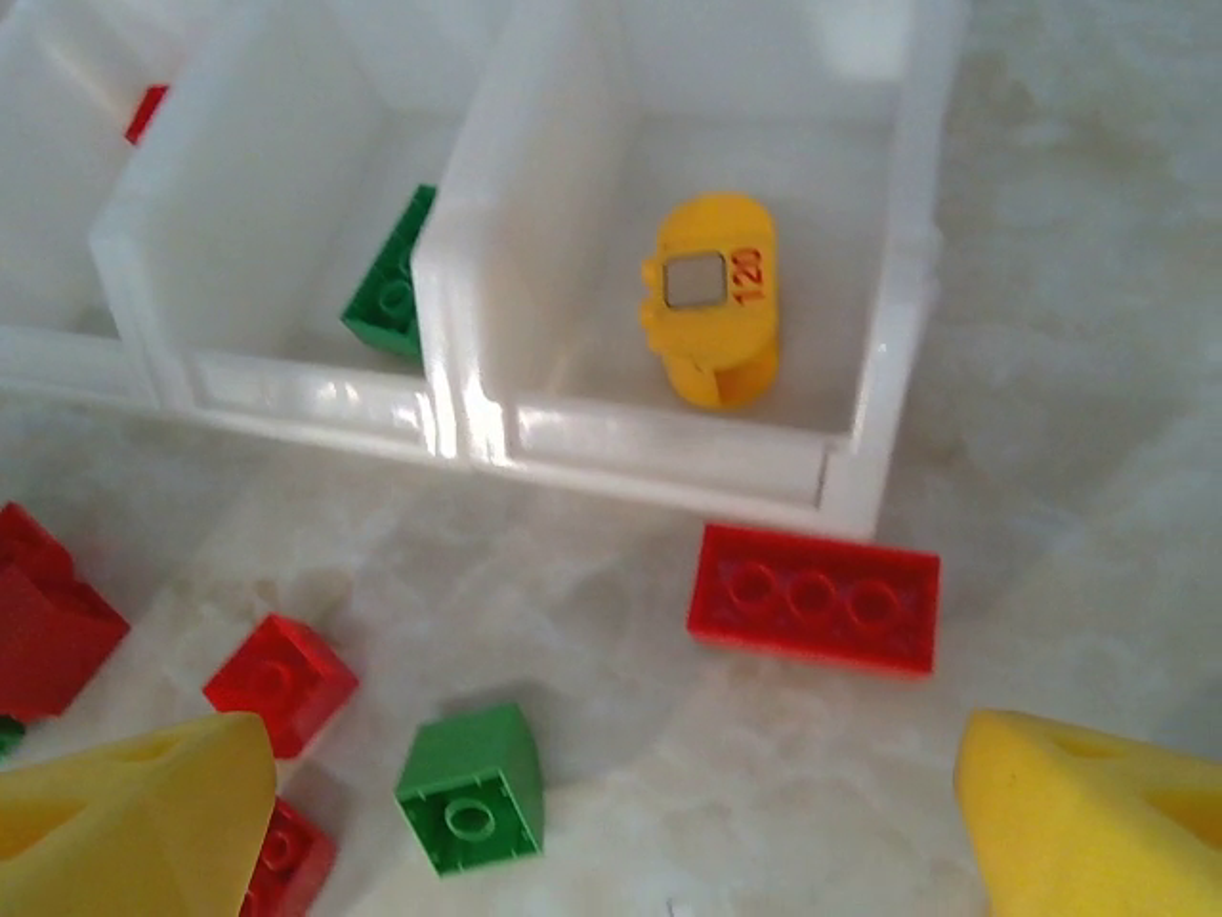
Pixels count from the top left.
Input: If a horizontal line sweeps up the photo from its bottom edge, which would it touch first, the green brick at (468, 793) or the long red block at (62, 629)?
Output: the green brick
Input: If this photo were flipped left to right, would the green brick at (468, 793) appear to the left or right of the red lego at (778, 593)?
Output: right
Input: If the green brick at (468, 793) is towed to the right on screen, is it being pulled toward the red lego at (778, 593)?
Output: yes
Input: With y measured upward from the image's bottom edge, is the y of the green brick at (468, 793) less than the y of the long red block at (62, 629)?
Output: yes
